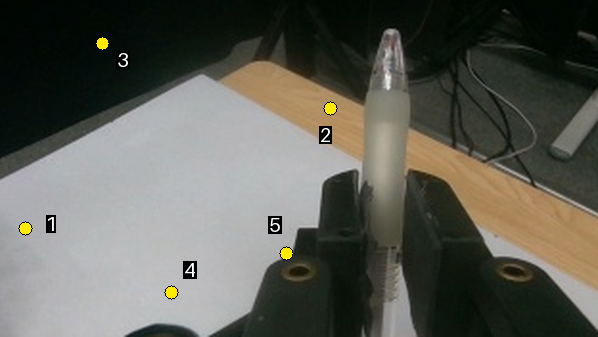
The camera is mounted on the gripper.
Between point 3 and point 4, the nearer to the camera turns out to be point 4.
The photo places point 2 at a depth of 51.2 centimeters.
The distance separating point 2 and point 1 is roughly 33.0 centimeters.
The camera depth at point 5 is 34.2 centimeters.
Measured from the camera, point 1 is 38.5 centimeters away.
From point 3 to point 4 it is 60.5 centimeters.
